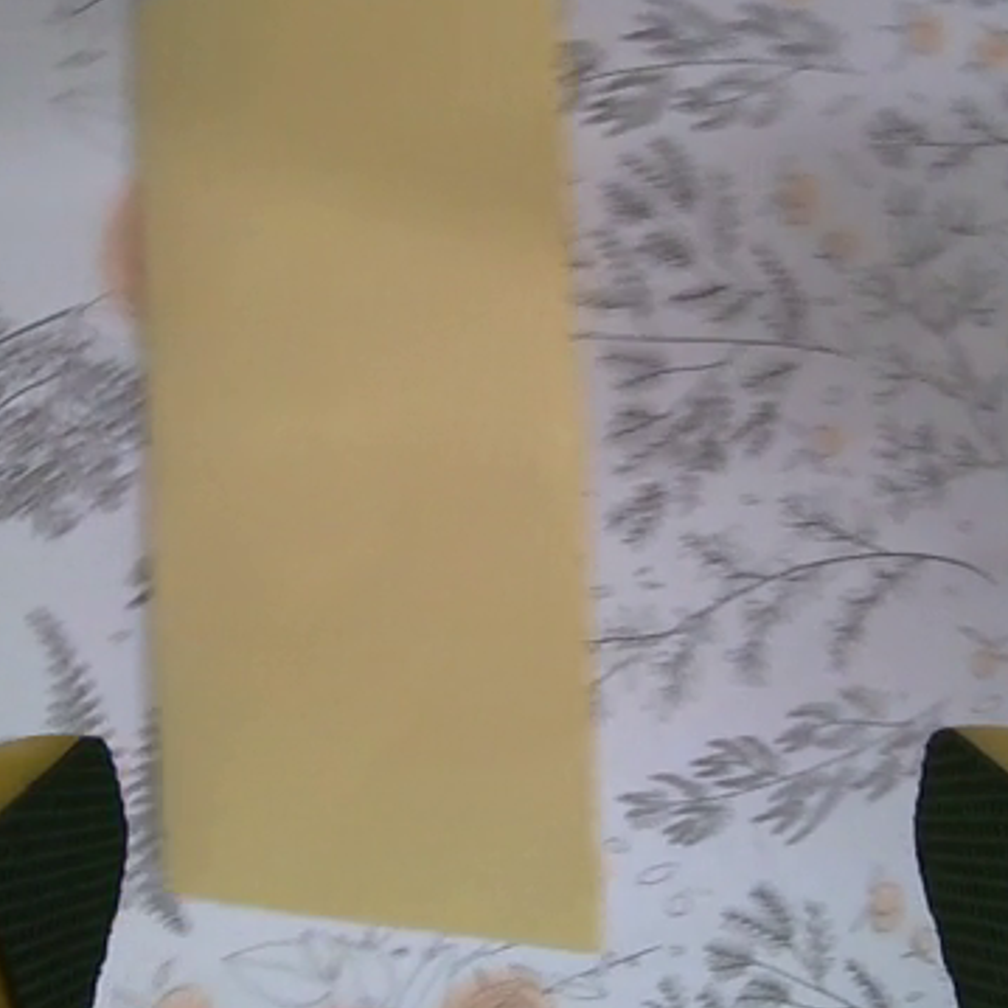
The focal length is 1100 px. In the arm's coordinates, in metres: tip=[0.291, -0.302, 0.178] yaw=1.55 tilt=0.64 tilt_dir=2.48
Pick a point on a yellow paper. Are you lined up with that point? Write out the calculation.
Yellow paper: at (372, 588)
Going straight down, the gripper lands at: (236, 579)
Offset right in the image ≈ 0.023 m
Offset up in the image ≈ -0.001 m
Image right, in the arm's axes = (cos(yaw), sin(yaw)) = (cos(1.55), sin(1.55)) = (0.021, 1.000)
Image up, in the arm's axes = (-sin(yaw), cos(yaw)) = (-1.000, 0.021)
Move = offset right · image right + offset up · image up = 0.023 · (0.021, 1.000) + (-0.001) · (-1.000, 0.021) = (0.001, 0.023) m
Target = tip + move = (0.291, -0.302) + (0.001, 0.023) = (0.292, -0.279) m
Length of the move = √(0.001² + 0.023²) = 0.023 m
Lined up (within 0.02 m)? 0.023 ≥ 0.02, so no
